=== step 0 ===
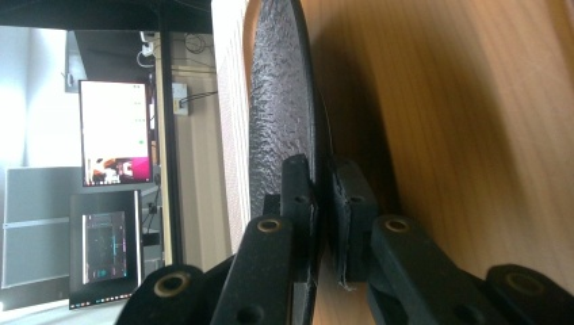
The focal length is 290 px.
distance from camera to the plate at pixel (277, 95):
16.9 cm
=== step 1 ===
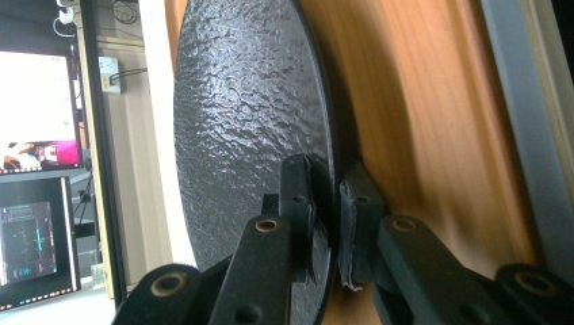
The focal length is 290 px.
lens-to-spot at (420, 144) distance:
8.7 cm
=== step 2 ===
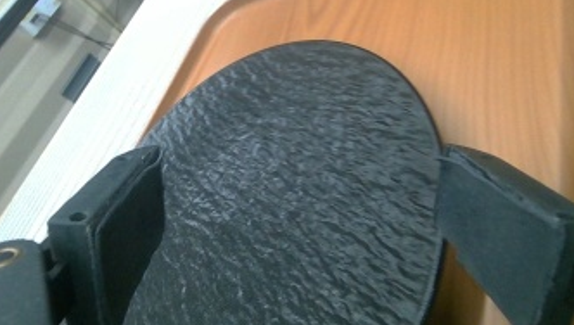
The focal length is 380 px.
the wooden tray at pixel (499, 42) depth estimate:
16.4 cm
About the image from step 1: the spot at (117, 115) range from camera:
140.1 cm
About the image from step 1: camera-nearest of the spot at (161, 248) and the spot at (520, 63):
the spot at (520, 63)
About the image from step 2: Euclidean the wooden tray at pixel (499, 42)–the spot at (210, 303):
16.7 cm
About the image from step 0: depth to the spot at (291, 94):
14.7 cm
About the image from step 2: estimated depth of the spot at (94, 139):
37.1 cm
